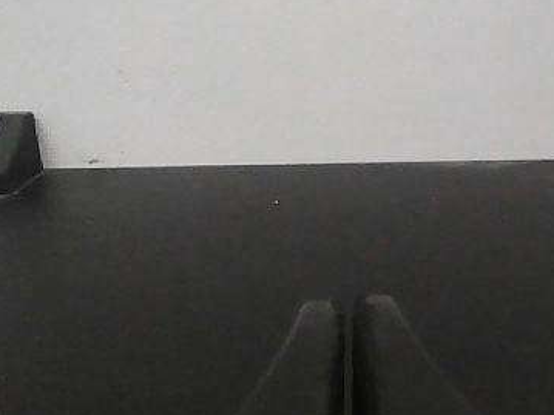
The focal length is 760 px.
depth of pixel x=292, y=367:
0.095m
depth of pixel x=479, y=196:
0.766m
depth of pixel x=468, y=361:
0.485m
